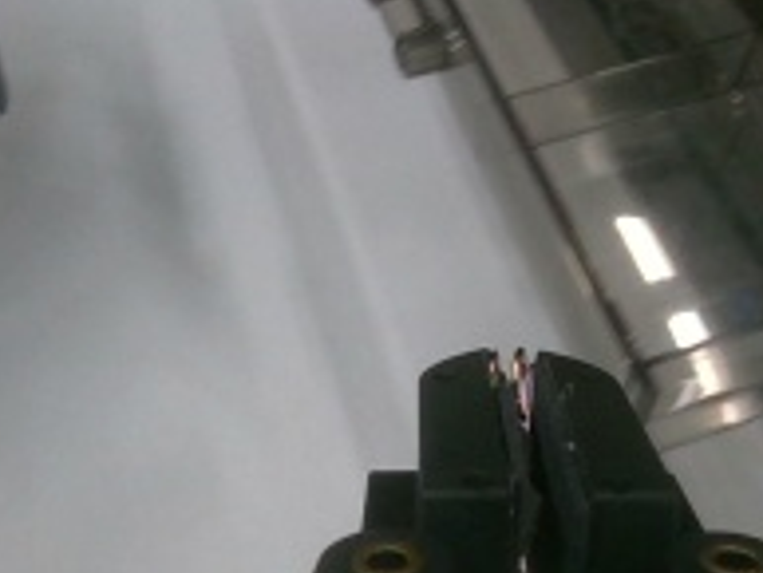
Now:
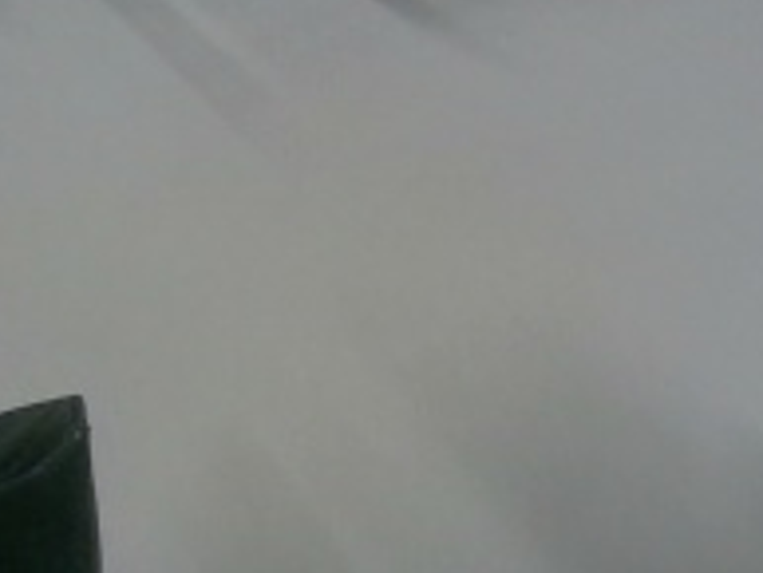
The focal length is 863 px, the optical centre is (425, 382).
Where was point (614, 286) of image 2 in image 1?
out of view
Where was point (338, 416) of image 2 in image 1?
out of view
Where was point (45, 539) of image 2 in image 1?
on the gripper
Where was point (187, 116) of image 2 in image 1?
out of view
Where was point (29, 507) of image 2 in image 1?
on the gripper
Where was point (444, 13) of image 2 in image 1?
out of view
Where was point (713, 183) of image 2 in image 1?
out of view
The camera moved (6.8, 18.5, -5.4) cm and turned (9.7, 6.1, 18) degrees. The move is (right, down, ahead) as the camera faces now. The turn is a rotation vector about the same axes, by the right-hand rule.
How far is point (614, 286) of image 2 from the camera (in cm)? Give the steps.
In image 1: out of view, so can't triangulate
Depth: about 19.8 cm
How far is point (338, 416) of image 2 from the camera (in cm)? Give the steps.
In image 1: out of view, so can't triangulate
Depth: about 18.0 cm
